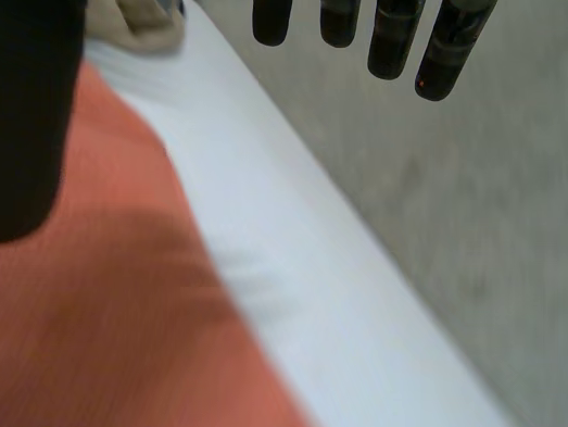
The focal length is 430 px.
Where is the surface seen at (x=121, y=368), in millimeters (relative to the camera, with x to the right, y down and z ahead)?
(-77, 74, 200)

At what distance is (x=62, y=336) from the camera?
0.19 m

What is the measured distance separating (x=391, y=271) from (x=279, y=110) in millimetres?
341

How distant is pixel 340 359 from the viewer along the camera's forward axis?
0.36 m

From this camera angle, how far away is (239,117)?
1.859 feet

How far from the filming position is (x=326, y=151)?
2.347 feet

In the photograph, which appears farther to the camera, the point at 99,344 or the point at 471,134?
the point at 471,134

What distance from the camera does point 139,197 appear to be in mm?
289

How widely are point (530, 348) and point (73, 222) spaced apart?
22.06 inches

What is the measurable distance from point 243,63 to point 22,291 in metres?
0.71

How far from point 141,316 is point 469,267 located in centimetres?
49.4

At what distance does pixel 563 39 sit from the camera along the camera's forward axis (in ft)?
1.81

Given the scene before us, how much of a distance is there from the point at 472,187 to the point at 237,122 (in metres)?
0.33

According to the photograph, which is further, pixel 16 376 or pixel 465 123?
pixel 465 123

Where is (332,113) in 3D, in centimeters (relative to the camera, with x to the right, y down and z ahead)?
(8.0, -16.6, 71.2)

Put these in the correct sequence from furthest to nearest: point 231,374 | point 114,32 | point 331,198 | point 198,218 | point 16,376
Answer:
1. point 331,198
2. point 114,32
3. point 198,218
4. point 231,374
5. point 16,376

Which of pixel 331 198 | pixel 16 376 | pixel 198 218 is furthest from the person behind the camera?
pixel 331 198

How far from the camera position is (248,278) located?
0.33 m

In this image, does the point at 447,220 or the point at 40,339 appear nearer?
the point at 40,339

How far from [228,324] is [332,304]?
0.15 meters

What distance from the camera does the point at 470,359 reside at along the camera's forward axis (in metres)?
0.59

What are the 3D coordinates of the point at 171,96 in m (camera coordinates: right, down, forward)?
(-0.122, -0.126, 0.449)

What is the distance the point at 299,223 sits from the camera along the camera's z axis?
477 millimetres
